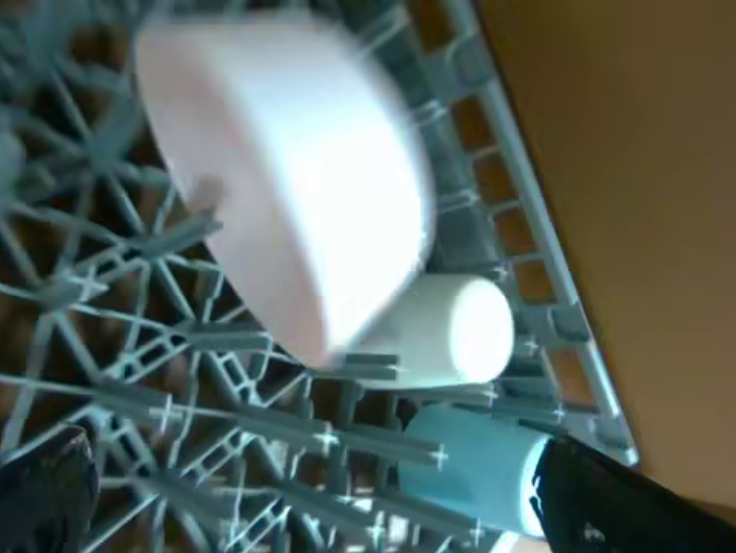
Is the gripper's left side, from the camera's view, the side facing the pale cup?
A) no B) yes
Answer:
A
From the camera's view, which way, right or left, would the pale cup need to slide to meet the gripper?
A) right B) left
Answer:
B
